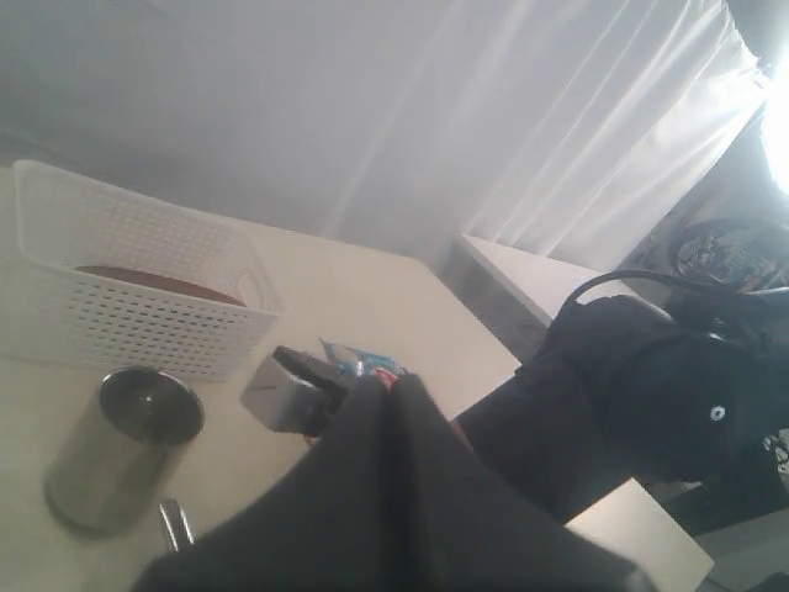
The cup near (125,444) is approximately 0.058 meters in width.
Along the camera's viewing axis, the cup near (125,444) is 0.335 meters out.
